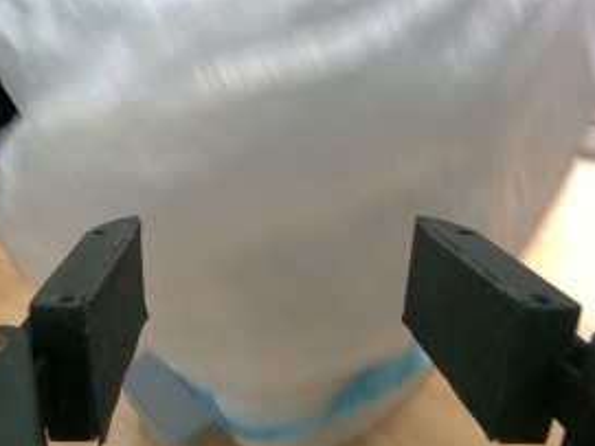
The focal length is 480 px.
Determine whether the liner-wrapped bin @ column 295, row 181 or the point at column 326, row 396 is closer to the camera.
liner-wrapped bin @ column 295, row 181

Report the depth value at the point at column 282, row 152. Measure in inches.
5

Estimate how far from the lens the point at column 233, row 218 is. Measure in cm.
12

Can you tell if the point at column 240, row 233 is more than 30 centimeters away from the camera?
Nope

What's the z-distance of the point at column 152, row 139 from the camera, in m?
0.11

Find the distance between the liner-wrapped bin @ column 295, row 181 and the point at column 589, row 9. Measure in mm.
85

